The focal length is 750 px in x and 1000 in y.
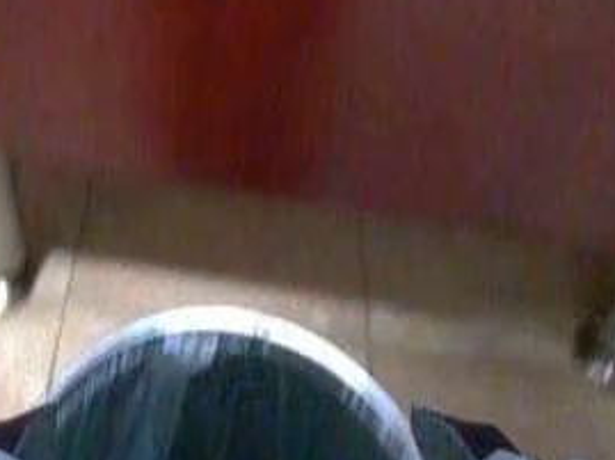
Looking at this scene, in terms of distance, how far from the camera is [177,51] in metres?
0.488

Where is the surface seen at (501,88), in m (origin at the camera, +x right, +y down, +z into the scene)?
(0.124, -0.071, 0.514)

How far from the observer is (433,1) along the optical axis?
47.4cm

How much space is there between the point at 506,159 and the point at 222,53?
20.9 centimetres

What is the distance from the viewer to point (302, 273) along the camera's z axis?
80.6 centimetres

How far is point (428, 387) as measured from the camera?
2.534 feet

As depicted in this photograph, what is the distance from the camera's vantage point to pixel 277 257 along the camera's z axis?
2.660ft

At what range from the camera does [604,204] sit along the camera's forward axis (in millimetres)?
578

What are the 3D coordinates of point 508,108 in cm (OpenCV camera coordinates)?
(13.1, -6.2, 52.4)

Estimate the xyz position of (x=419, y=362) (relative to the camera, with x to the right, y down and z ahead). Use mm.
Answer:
(107, 99, 783)

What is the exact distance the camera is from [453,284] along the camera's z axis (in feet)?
2.763

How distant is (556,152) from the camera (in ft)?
1.796

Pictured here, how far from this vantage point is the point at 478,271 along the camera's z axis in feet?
2.820
